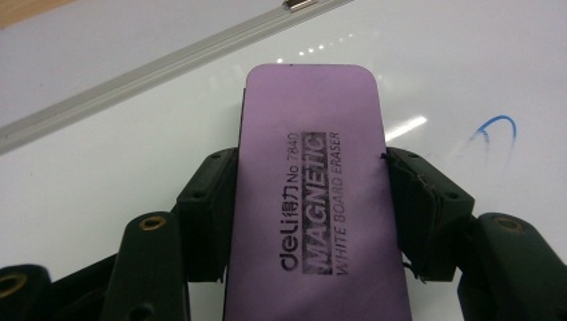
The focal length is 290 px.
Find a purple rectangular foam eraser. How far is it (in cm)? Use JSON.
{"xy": [316, 269], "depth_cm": 7.6}
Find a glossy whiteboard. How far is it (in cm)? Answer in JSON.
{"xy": [466, 59], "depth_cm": 14.6}
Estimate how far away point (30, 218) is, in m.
0.13
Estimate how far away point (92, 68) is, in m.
0.18
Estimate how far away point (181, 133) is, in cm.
14.4
